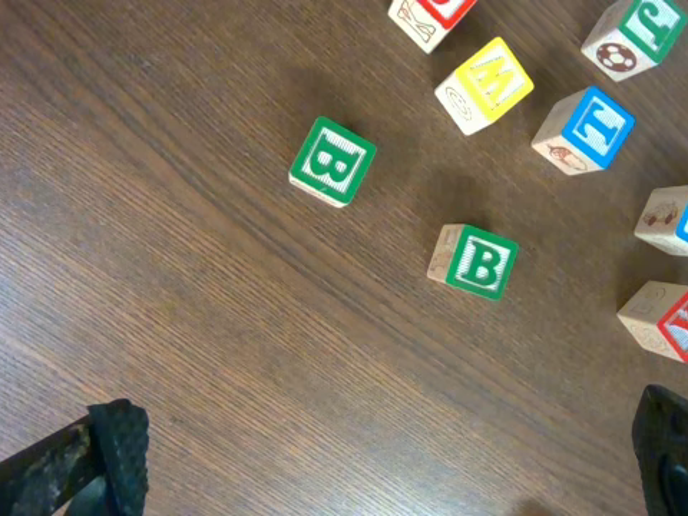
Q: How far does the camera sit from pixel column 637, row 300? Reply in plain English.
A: The depth of pixel column 637, row 300 is 25.3 centimetres.
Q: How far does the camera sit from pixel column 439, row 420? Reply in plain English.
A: The depth of pixel column 439, row 420 is 25.0 centimetres.
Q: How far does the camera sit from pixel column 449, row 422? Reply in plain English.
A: The depth of pixel column 449, row 422 is 25.1 centimetres.
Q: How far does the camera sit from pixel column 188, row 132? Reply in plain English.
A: The depth of pixel column 188, row 132 is 22.8 centimetres.
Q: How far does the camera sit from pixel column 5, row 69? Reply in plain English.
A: The depth of pixel column 5, row 69 is 21.8 centimetres.
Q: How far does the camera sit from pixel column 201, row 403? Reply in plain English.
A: The depth of pixel column 201, row 403 is 23.6 centimetres.
